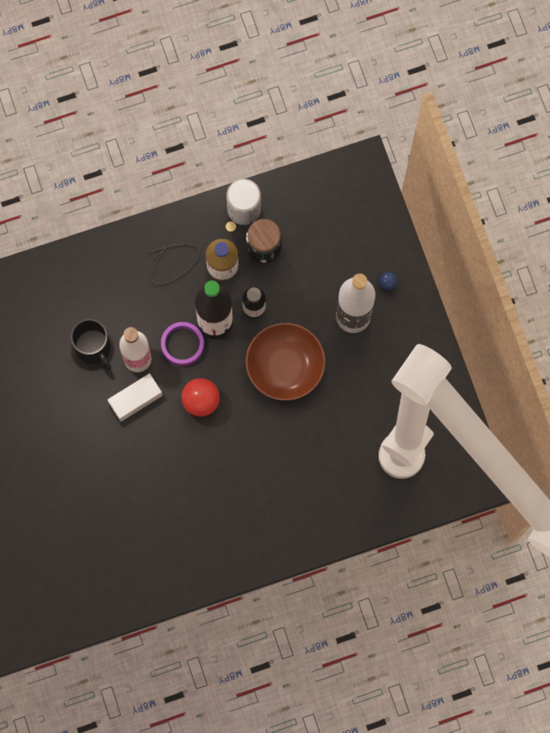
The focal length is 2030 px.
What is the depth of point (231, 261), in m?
4.349
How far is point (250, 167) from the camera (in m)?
5.424
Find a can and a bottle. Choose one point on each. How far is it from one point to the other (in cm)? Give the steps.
Can: at (243, 202), depth ≈ 437.4 cm
Bottle: at (134, 350), depth ≈ 424.4 cm
Difference in the image plane ≈ 39.3 cm
Depth difference = 437.4 - 424.4 = 13.0 cm
Distance = sqrt(difference in the image plane^2 + depth difference^2) = sqrt(39.3^2 + 13.0^2) = 41.4 cm
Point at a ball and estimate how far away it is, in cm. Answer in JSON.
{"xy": [389, 280], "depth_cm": 441.1}
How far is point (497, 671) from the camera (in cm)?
513.9
